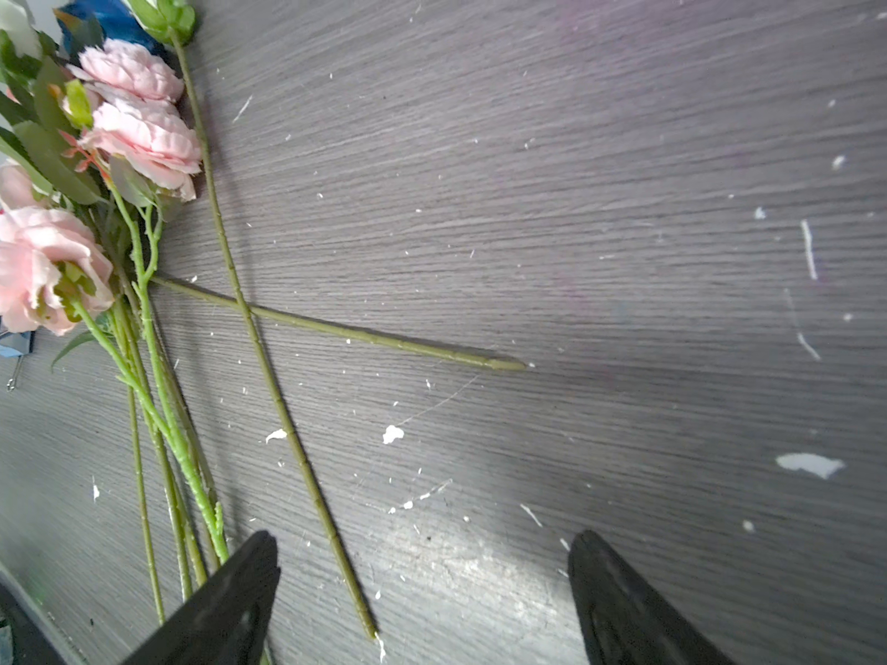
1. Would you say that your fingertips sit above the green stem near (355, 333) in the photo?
No.
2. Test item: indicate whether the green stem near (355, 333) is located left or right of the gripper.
Left.
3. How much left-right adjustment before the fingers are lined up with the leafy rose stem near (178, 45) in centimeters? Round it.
Left: 19 cm.
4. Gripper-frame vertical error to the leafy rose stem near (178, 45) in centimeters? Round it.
Up: 15 cm.
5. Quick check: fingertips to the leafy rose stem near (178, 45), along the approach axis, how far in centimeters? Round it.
30 cm.
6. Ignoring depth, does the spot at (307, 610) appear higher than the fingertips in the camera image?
No.
